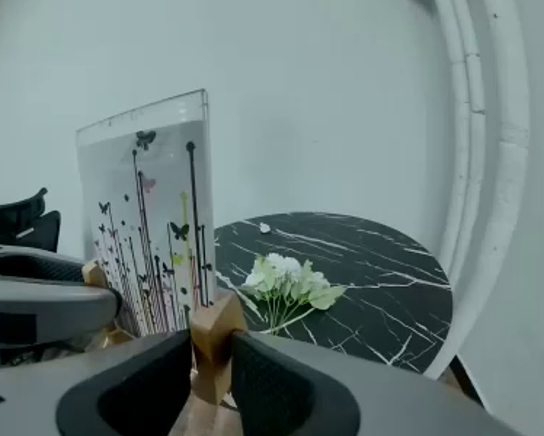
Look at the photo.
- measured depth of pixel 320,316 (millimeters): 407
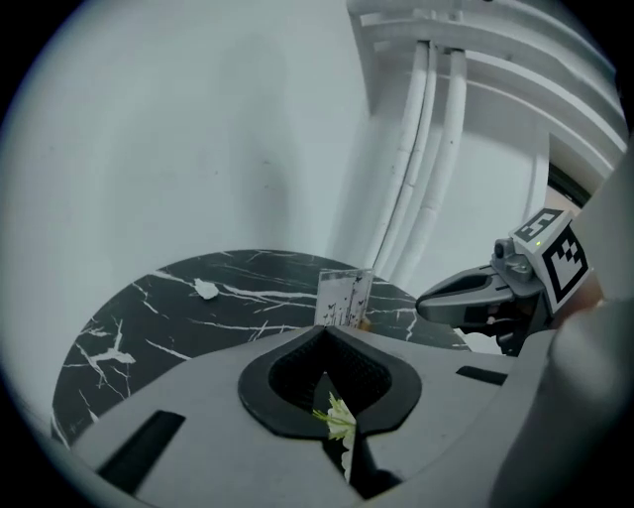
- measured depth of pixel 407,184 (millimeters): 535
